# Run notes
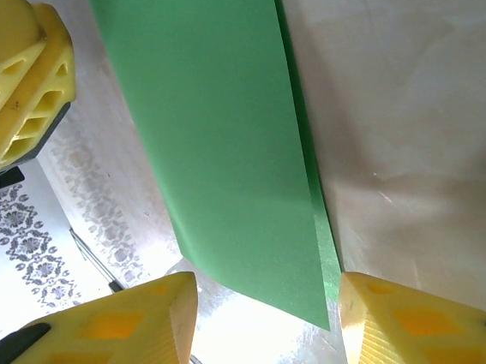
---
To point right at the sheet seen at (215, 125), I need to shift 0.02 m to the left and 0.03 m up.
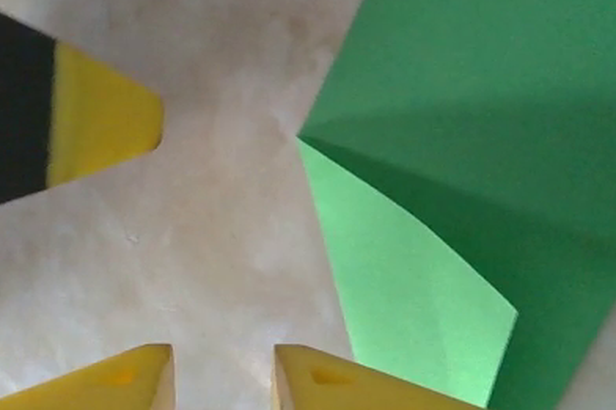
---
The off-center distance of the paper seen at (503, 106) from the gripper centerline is 0.08 m to the right.
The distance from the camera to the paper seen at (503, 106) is 0.17 m.
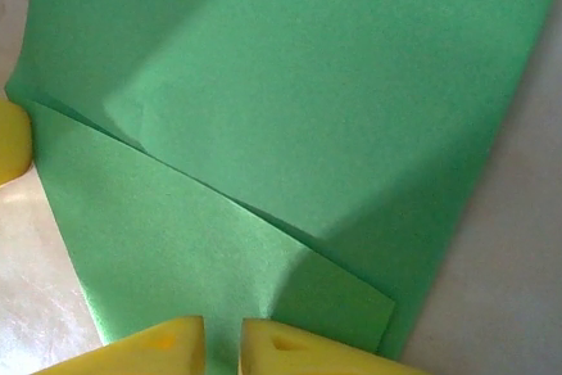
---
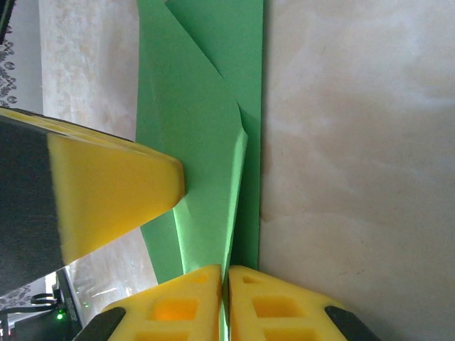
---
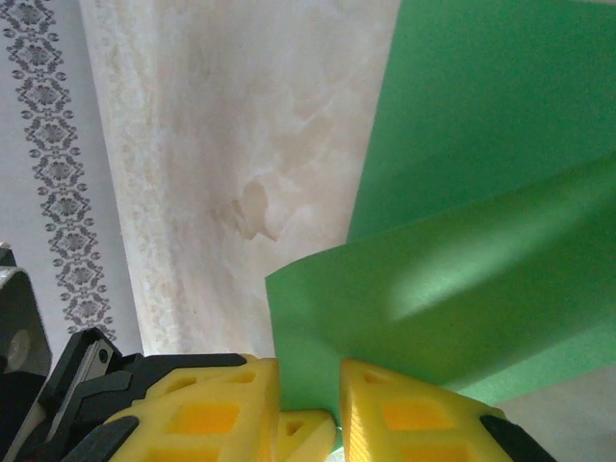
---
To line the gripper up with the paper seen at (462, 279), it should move 0.03 m to the right and 0.03 m up.
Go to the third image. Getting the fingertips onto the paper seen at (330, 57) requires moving 0.02 m to the right, 0.05 m up and 0.01 m forward.
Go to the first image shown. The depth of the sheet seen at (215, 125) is 0.12 m.
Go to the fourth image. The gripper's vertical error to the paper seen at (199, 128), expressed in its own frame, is 0.04 m up.
